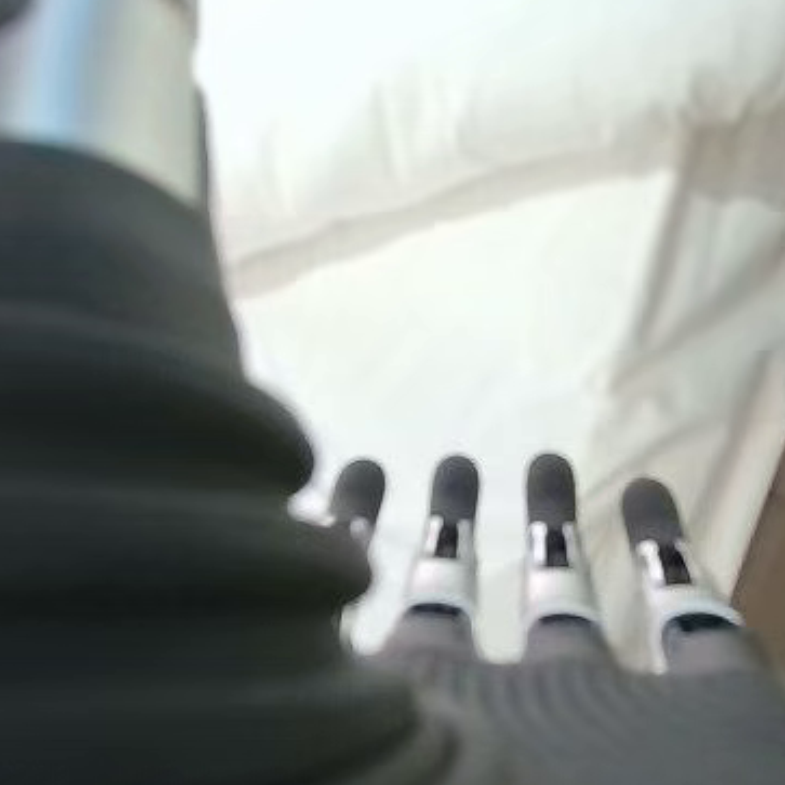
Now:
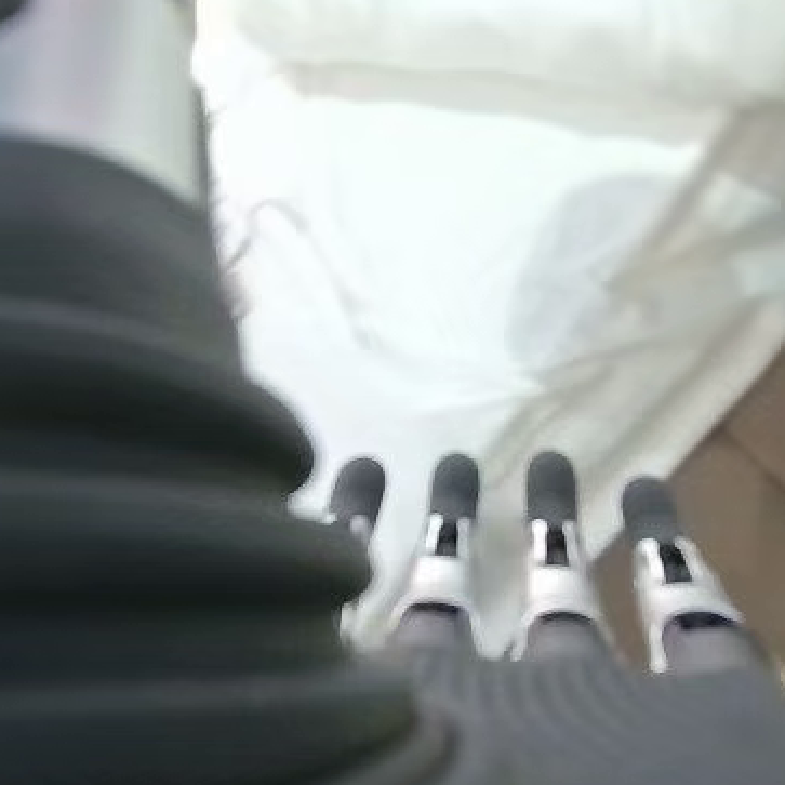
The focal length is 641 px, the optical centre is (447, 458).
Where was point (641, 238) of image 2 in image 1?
[635, 336]
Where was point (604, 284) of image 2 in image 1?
[615, 390]
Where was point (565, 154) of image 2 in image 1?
[522, 286]
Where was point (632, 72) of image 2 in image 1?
[561, 194]
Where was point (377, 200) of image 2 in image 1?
[340, 387]
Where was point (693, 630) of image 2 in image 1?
on the gripper
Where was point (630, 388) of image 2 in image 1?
[677, 480]
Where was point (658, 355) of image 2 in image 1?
[693, 439]
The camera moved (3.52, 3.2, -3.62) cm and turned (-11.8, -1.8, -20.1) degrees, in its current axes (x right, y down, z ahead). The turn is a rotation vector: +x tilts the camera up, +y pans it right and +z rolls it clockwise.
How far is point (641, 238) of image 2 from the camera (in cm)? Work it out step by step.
In image 1: (635, 336)
Lens distortion: small
With the camera's turn undone = (635, 336) rotated by (11.8, 1.8, 20.1) degrees = (723, 275)
Disparity in x = 723 - 641 = 82 px
Pixels from centre = 723 - 447 = 276 px
Depth = (focal length * move right - pixels from centre * move ahead) / disparity = (641 * 3.52 - 276 * (-3.62)) / 82 = (2256.32 - (-999.12)) / 82 = 3255.44 / 82 = 39.7 cm
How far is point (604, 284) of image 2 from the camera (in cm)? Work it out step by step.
In image 1: (615, 390)
Lens distortion: small
With the camera's turn undone = (615, 390) rotated by (11.8, 1.8, 20.1) degrees = (680, 323)
Disparity in x = 680 - 604 = 76 px
Pixels from centre = 680 - 447 = 233 px
Depth = (focal length * move right - pixels from centre * move ahead) / disparity = (641 * 3.52 - 233 * (-3.62)) / 76 = (2256.32 - (-843.46)) / 76 = 3099.78 / 76 = 40.8 cm
